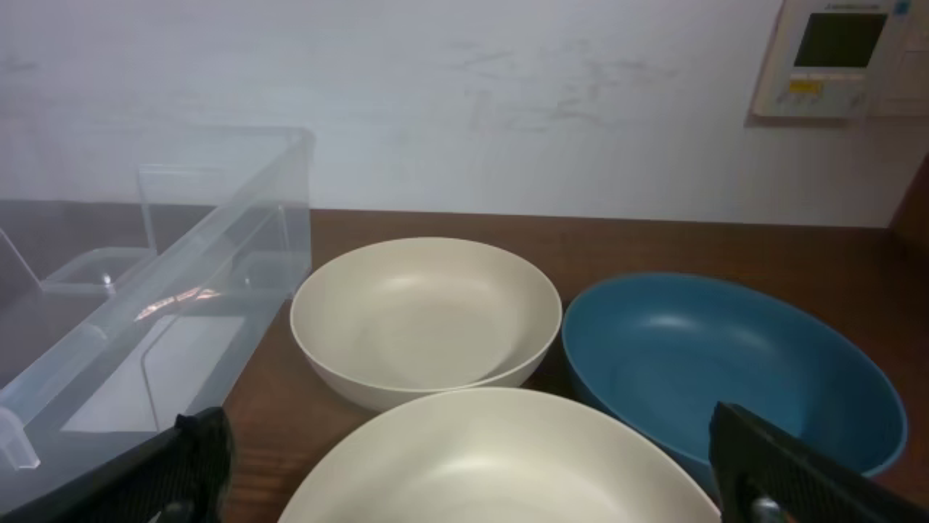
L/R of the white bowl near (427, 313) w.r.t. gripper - left
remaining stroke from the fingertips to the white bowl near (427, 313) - 29.5 cm
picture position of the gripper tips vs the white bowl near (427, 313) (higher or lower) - lower
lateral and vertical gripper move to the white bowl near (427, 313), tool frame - 3.2 cm left, 14.9 cm down
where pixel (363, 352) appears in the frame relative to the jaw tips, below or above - above
